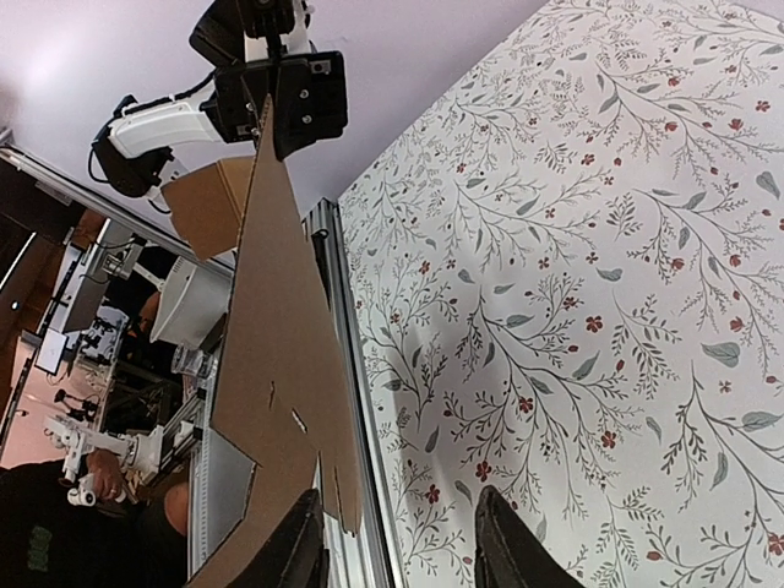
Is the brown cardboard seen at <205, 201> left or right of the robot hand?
left
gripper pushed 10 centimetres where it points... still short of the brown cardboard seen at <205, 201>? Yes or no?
yes
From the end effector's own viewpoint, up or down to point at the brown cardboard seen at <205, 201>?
up
